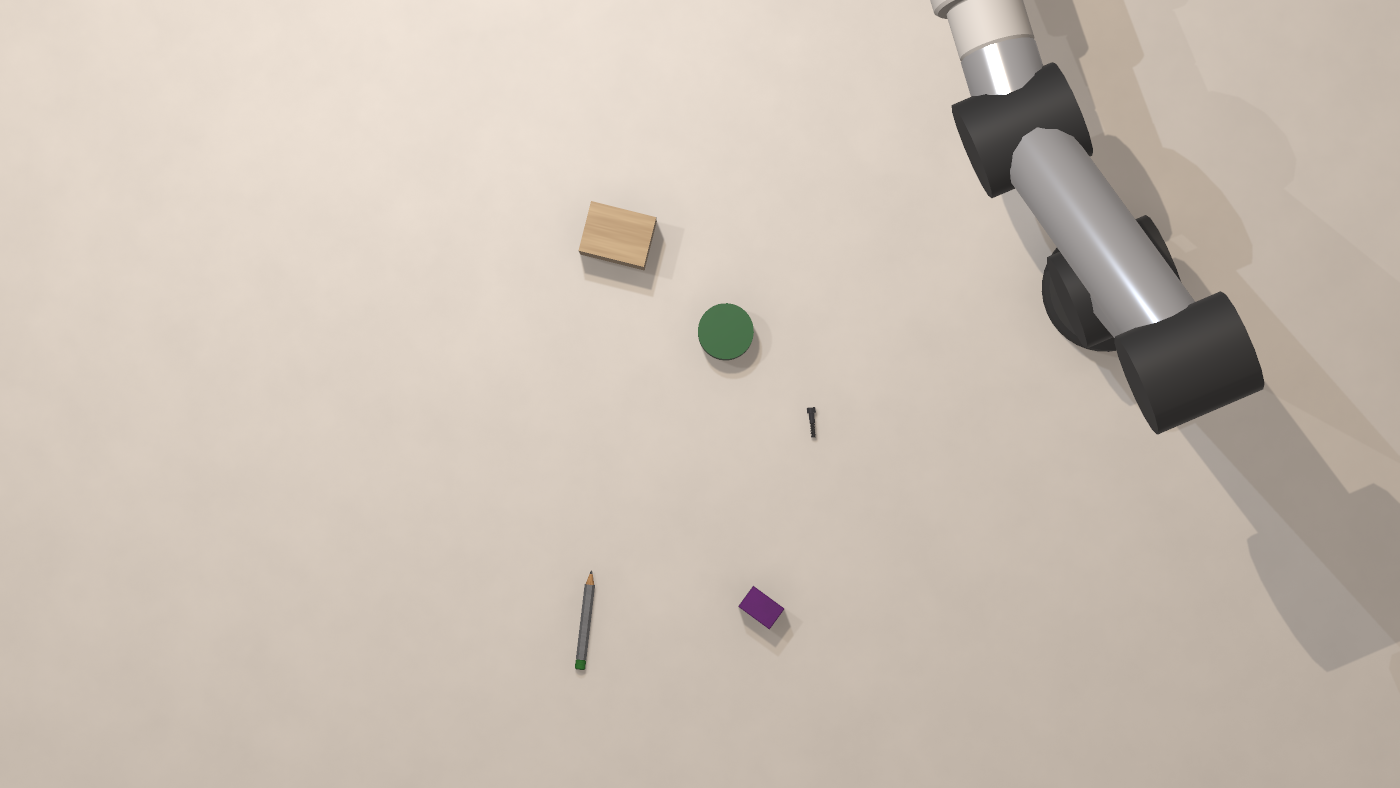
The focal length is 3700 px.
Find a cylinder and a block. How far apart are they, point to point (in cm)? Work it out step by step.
Cylinder: pixel (725, 331), depth ~ 320.9 cm
Block: pixel (617, 235), depth ~ 319.4 cm
Difference in the image plane ~ 12.5 cm
Depth difference = 320.9 - 319.4 = 1.5 cm
Straight-line distance = sqrt(difference in the image plane**2 + depth difference**2) = sqrt(12.5**2 + 1.5**2) = 12.6 cm
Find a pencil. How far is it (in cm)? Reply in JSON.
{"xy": [585, 623], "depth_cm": 321.8}
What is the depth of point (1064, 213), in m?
2.998
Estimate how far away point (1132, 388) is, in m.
2.960
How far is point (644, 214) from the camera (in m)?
3.195
